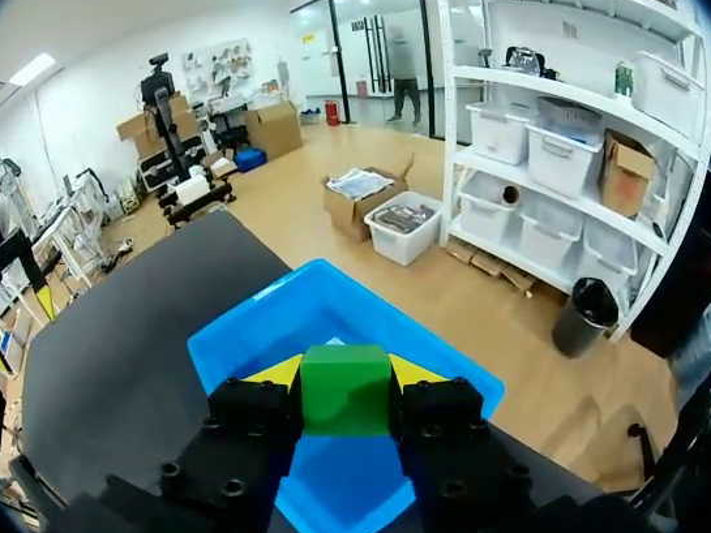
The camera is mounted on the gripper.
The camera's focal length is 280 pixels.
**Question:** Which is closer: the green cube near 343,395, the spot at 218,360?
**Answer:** The green cube near 343,395

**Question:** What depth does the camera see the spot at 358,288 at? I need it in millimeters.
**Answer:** 253mm

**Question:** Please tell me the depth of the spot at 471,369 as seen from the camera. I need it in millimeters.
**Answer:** 179mm

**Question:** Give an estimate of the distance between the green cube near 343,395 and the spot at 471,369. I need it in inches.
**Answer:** 4.9in

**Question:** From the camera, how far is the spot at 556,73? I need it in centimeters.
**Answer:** 76.4cm

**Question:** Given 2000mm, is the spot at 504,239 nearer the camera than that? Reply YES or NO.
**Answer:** YES

